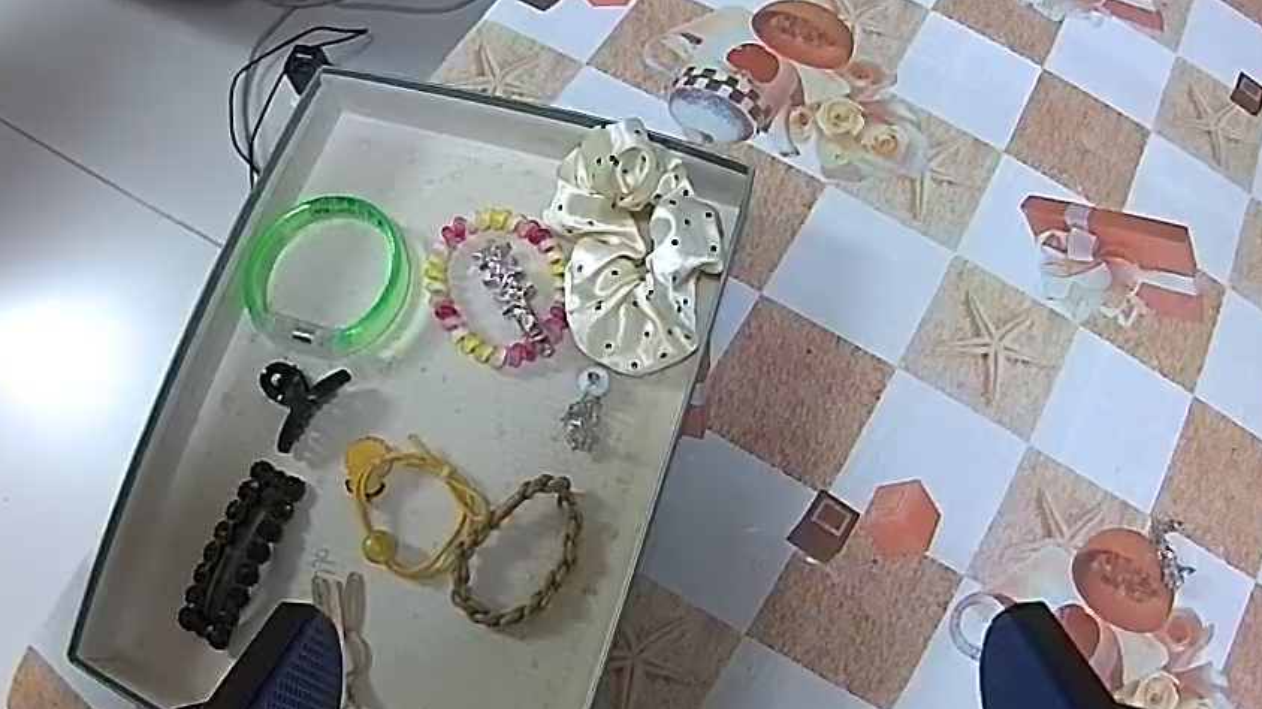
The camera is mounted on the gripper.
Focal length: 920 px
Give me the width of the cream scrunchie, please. Roughly 2.6 inches.
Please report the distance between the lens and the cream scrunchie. Roughly 15.0 inches.
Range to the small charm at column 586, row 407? Roughly 14.8 inches.
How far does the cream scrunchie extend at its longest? Roughly 3.9 inches.
